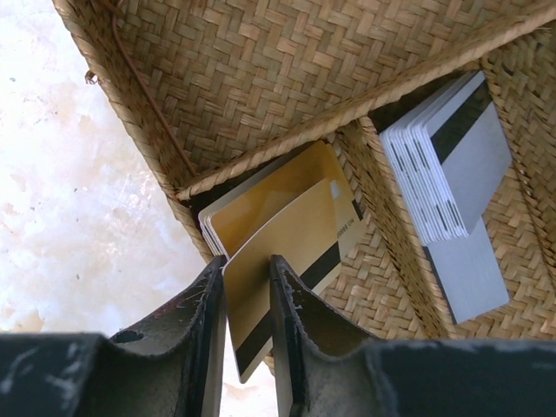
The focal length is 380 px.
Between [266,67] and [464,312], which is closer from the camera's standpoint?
[266,67]

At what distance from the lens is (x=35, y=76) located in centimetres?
19.4

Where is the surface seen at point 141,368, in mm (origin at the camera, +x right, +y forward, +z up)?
(-15, 39, -17)

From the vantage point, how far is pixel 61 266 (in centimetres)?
21.9

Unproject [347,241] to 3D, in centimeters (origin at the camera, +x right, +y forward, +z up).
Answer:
(3.6, 19.8, -1.7)

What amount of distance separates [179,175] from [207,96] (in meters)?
0.046

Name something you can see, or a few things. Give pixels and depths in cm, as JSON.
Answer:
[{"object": "gold card", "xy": [294, 234], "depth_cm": 15.8}, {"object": "woven tray", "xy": [281, 70], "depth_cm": 20.0}]

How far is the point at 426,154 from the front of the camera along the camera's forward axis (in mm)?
155

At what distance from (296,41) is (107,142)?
117 mm

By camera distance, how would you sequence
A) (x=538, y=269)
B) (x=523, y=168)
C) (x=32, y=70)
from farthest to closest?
1. (x=538, y=269)
2. (x=523, y=168)
3. (x=32, y=70)

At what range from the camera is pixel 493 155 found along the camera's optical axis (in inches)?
7.78

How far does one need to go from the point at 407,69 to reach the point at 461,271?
0.121 m

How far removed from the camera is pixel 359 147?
174mm

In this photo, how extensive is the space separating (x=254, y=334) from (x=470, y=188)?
0.115 meters

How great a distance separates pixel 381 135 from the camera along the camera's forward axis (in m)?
0.152

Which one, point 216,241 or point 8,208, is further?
point 8,208

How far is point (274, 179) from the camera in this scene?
0.527 ft

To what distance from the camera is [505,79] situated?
19.4 cm
